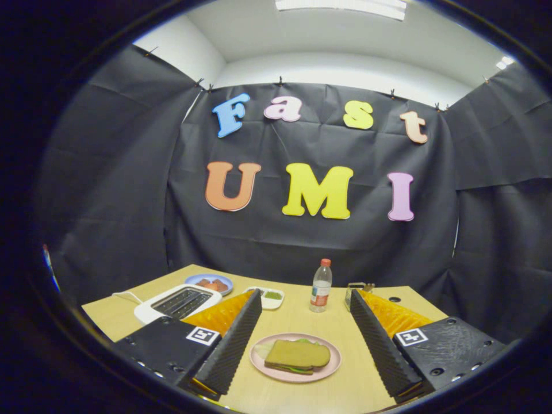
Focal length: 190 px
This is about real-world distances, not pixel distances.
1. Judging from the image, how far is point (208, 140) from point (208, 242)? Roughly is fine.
They're about 27 inches apart.
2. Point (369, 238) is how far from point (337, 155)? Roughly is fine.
Approximately 21 inches.
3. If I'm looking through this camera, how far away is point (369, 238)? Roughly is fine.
34 inches from the camera.
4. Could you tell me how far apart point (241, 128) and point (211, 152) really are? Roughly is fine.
About 10 inches.
